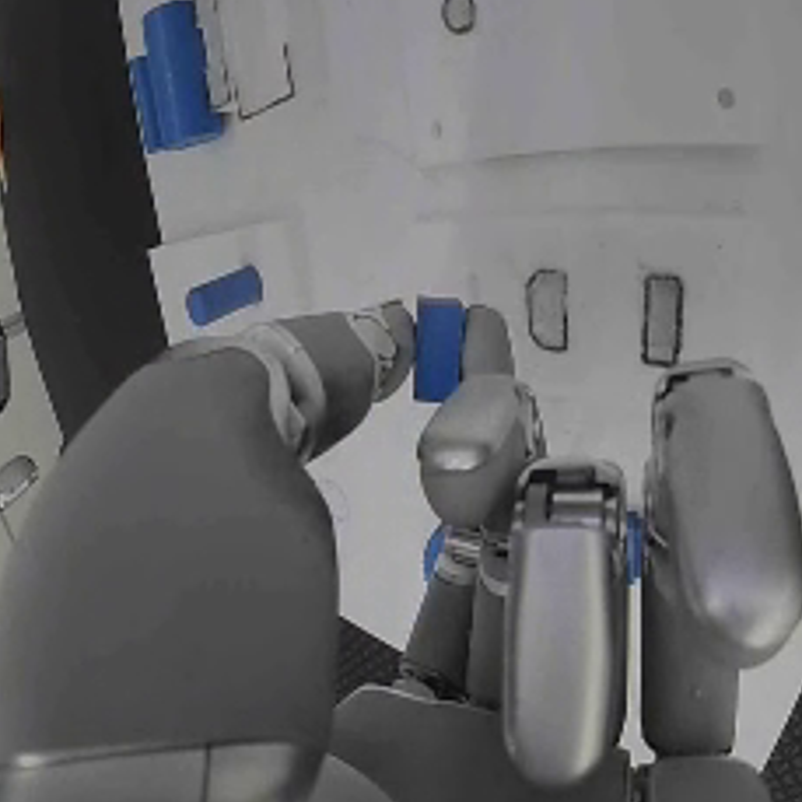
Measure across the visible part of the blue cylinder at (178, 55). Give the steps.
Real size ≈ 6.2 cm
Edges: (171, 1), (191, 144)
Apparent size = sqrt((191 - 171)^2 + (144 - 1)^2) = 144 px
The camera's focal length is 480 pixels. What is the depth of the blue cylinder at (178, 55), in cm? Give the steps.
Depth = focal length * real size / apparent size = 480 * 6.2 / 144 = 20.7 cm
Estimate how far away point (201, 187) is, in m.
0.260
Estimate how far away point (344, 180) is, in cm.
19.3
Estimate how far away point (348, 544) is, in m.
0.278
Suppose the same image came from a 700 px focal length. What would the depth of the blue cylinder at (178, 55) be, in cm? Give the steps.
Depth = focal length * real size / apparent size = 700 * 6.2 / 144 = 30.1 cm
